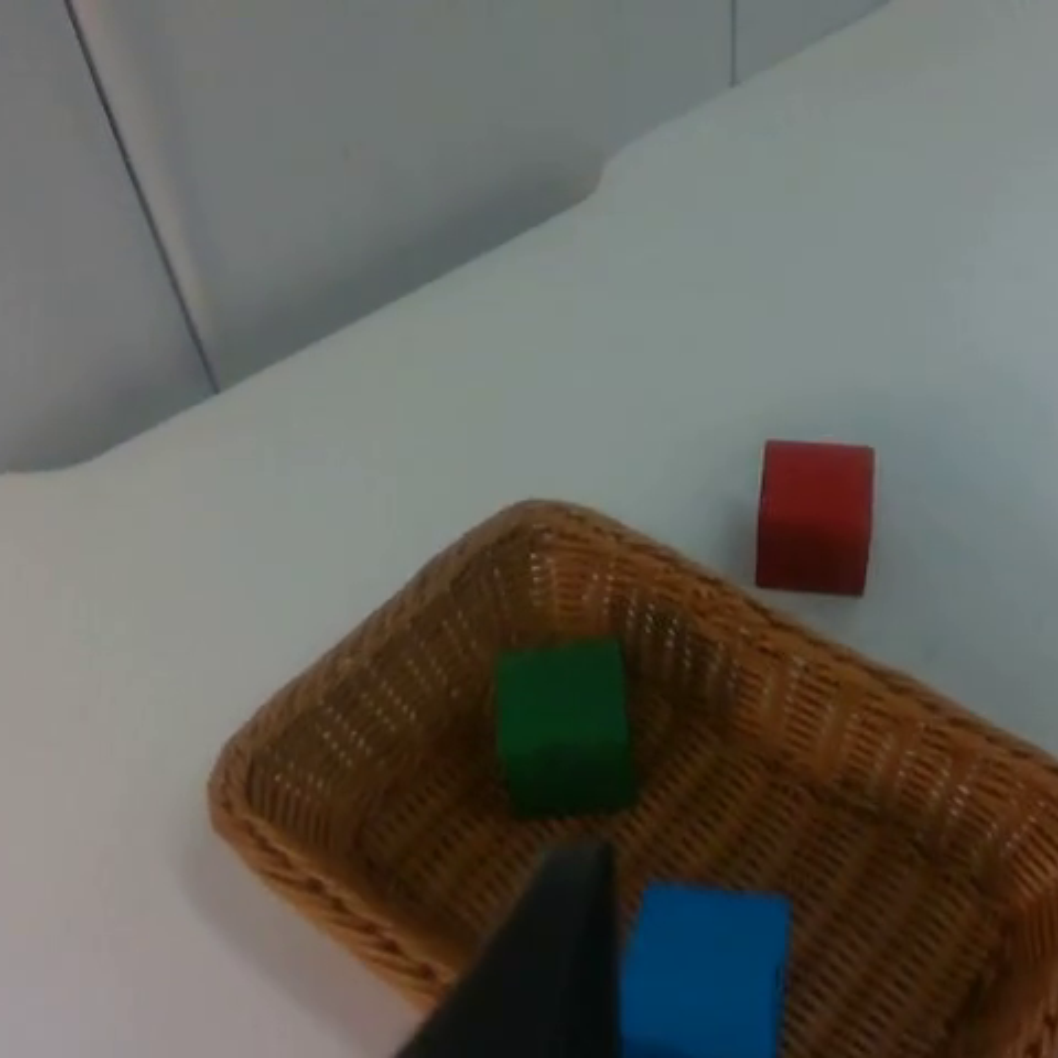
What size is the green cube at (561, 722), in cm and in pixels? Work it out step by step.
Physical size: about 6.6 cm
Endpoints: (554, 646), (571, 815)
Size in pixels = sqrt((571 - 554)^2 + (815 - 646)^2) = 170 px
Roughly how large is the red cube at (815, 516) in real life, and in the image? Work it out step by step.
Physical size: about 6.7 cm
Endpoints: (810, 592), (820, 445)
Size in pixels = sqrt((820 - 810)^2 + (592 - 445)^2) = 147 px
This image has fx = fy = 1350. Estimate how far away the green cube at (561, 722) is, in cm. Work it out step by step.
Depth = focal length * physical size / size in pixels = 1350 * 6.6 / 170 = 52.4 cm
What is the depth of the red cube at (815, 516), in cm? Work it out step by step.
Depth = focal length * physical size / size in pixels = 1350 * 6.7 / 147 = 61.5 cm
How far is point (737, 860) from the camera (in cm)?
51.6
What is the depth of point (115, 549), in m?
0.653
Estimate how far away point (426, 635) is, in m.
0.545
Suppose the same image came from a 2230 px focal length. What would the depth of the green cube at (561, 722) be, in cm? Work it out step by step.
Depth = focal length * physical size / size in pixels = 2230 * 6.6 / 170 = 86.6 cm
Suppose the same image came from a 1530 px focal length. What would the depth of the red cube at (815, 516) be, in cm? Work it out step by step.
Depth = focal length * physical size / size in pixels = 1530 * 6.7 / 147 = 69.7 cm
